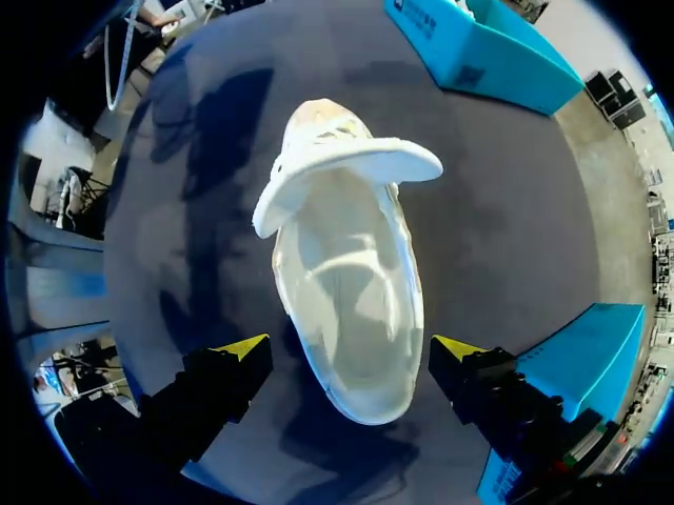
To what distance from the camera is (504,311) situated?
0.741 feet

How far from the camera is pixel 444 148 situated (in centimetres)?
23.8

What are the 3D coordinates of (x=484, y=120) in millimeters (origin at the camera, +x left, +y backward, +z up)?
(-204, -245, 211)

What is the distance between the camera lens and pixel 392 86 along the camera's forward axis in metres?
0.244

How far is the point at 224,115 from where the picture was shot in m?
0.237

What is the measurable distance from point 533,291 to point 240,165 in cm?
42.0

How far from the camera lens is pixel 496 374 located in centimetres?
6.0

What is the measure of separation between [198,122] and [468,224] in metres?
0.414

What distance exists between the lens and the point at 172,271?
0.721 ft

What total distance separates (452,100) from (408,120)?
9.9 centimetres

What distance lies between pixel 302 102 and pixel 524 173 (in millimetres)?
337

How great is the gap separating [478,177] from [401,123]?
0.120m

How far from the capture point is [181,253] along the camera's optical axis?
222mm

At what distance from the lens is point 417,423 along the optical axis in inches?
8.41

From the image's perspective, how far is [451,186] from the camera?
235 millimetres

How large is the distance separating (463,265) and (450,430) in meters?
0.229

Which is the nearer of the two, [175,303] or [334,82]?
[175,303]

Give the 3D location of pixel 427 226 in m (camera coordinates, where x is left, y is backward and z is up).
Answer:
(-0.082, -0.231, 0.035)

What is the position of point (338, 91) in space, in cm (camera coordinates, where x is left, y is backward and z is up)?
(1.8, -24.1, 23.1)
